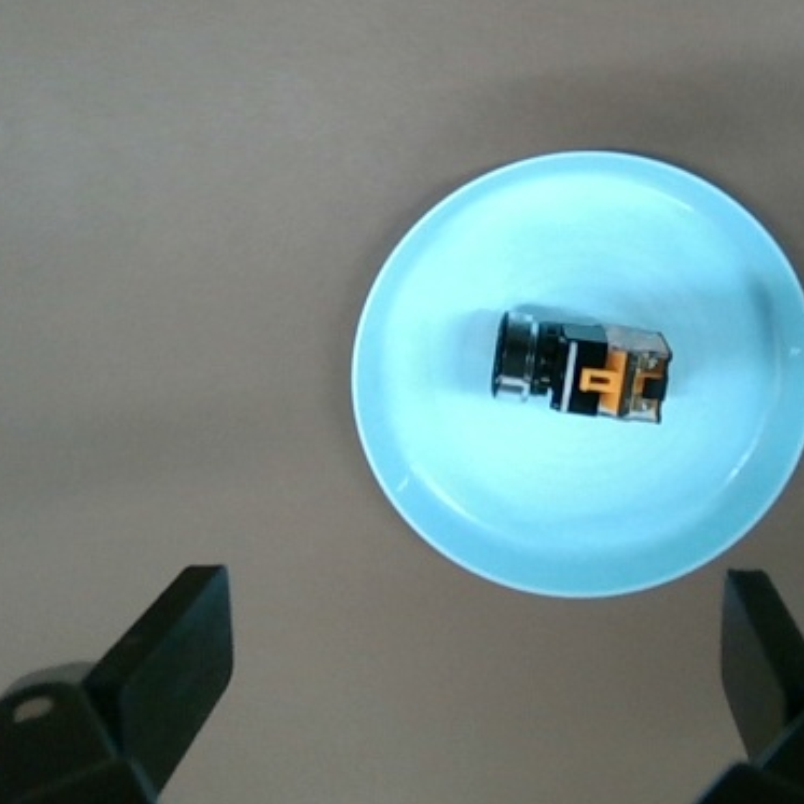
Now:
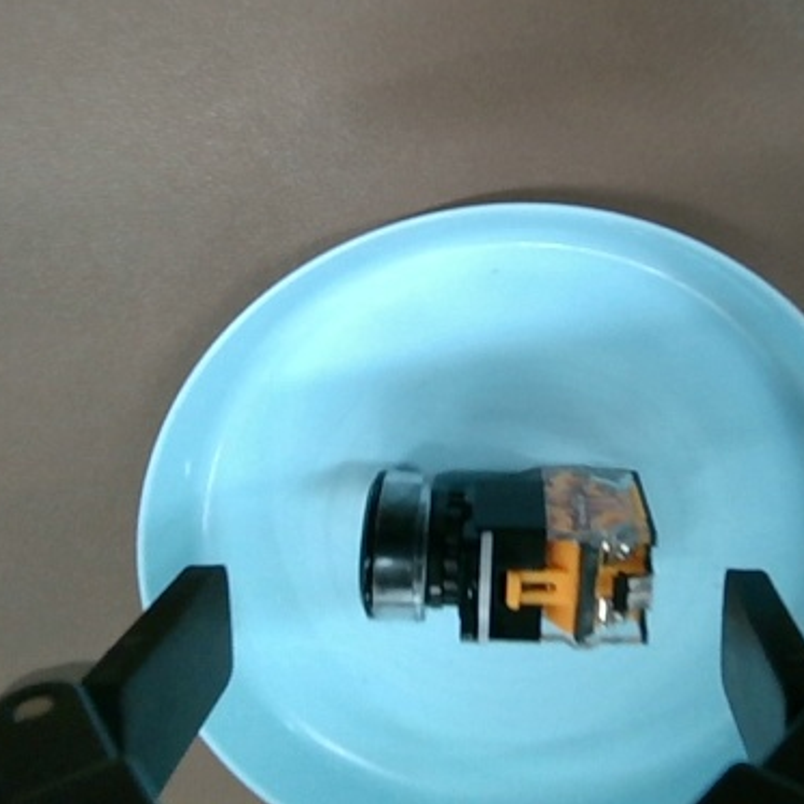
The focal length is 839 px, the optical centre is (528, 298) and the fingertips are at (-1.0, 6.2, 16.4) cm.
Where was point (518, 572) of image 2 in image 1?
[589, 369]
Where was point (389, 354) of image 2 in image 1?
[511, 244]
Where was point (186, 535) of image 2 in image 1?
[384, 344]
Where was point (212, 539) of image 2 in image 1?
[398, 349]
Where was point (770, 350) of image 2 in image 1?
[747, 258]
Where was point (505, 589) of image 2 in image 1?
[580, 378]
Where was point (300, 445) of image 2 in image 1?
[455, 296]
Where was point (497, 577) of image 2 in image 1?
[577, 370]
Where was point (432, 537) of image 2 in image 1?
[538, 350]
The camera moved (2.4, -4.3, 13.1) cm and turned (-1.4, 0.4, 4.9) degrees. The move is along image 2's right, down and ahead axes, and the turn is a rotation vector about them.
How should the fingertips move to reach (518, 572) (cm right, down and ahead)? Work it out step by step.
Same point in image 1: (589, 369)
Lens distortion: small
Without the rotation = (589, 369) rotated by (1.4, -0.4, -4.9) degrees = (588, 343)
Parallax in y = 343 - 572 = -229 px
Pixels from centre = 343 - 298 = 45 px
Depth = (focal length × move down - pixels from centre × move ahead) / parallax = (839 × (-4.3) - 45 × 13.1) / (-229) = (-3607.7 - 589.5) / (-229) = -4197.2 / (-229) = 18.3 cm
Right of the camera = (x - centre x) × depth / focal length = (518 - 528) × 18.3 / 839 = -0.2 cm
Down from the camera = (y - centre y) × depth / focal length = (572 - 298) × 18.3 / 839 = 6.0 cm
From the fingertips = (right, down, depth) - fingertips = (-0.2, 6.0, 18.3) - (-1.0, 6.2, 16.4) = (0.8, -0.2, 1.9) cm
If I closed now, would that point be between the fingertips? no
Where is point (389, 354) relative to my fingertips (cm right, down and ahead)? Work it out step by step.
Same point in image 1: (511, 244)
Lens distortion: small
Without the rotation = (511, 244) rotated by (1.4, -0.4, -4.9) degrees = (500, 225)
Parallax in y = 225 - 354 = -129 px
Pixels from centre = 225 - 298 = -73 px
Depth = (focal length × move down - pixels from centre × move ahead) / parallax = (839 × (-4.3) - (-73) × 13.1) / (-129) = (-3607.7 - (-956.3)) / (-129) = -2651.4 / (-129) = 20.6 cm
Right of the camera = (x - centre x) × depth / focal length = (389 - 528) × 20.6 / 839 = -3.4 cm
Down from the camera = (y - centre y) × depth / focal length = (354 - 298) × 20.6 / 839 = 1.4 cm
From the fingertips = (right, down, depth) - fingertips = (-3.4, 1.4, 20.6) - (-1.0, 6.2, 16.4) = (-2.4, -4.8, 4.2) cm
If I closed now, would that point be between the fingertips? no
